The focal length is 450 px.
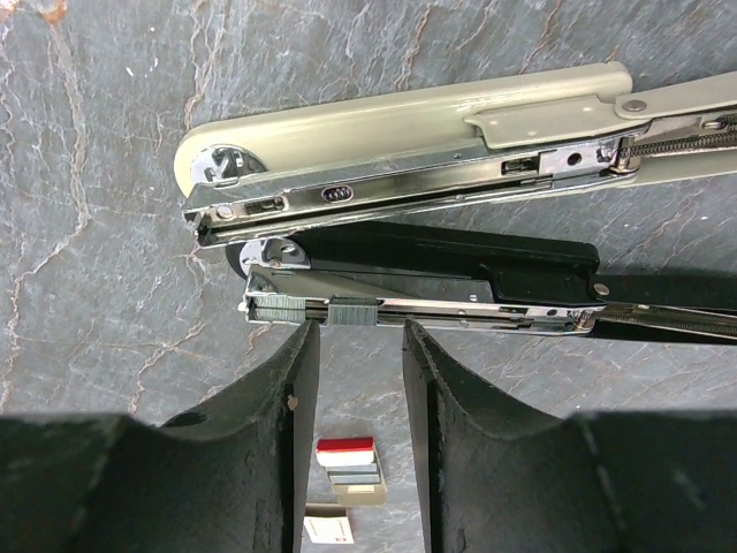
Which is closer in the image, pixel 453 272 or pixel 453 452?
pixel 453 452

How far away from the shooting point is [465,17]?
0.13 metres

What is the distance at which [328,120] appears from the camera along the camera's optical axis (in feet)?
0.47

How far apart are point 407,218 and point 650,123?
0.282ft

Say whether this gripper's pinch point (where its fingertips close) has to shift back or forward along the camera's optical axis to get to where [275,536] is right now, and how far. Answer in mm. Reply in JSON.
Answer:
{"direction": "back", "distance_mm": 68}

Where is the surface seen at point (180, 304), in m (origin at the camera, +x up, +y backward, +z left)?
(-0.013, -0.216, 0.090)

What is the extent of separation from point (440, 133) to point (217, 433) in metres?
0.11

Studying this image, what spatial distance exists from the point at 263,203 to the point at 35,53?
8.5cm

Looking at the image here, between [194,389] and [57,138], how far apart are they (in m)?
0.16

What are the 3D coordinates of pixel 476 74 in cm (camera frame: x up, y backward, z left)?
(6.4, -14.1, -3.4)

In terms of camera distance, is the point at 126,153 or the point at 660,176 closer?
the point at 660,176

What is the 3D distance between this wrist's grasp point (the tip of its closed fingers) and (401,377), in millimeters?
112

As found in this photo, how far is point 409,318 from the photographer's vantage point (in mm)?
175

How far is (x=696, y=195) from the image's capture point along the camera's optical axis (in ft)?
0.55

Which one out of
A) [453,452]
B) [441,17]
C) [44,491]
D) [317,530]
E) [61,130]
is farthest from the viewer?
[317,530]

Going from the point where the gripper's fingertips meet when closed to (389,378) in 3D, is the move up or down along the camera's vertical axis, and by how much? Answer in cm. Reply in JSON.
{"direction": "down", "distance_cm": 3.9}

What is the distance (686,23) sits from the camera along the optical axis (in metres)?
0.13

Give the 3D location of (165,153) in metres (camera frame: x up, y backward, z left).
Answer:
(0.045, -0.162, 0.073)

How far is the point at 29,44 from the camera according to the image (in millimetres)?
138

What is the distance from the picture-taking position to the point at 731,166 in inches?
5.21

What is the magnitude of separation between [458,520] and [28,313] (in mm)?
240

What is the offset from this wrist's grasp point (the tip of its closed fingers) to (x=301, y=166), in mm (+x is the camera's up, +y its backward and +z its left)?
(56, -5, 20)

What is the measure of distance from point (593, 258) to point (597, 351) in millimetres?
76

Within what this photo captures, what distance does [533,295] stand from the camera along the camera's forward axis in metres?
0.17

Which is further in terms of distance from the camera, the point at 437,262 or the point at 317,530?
the point at 317,530

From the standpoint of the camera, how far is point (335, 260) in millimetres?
178

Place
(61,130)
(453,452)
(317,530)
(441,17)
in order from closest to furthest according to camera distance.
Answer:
(453,452) → (441,17) → (61,130) → (317,530)
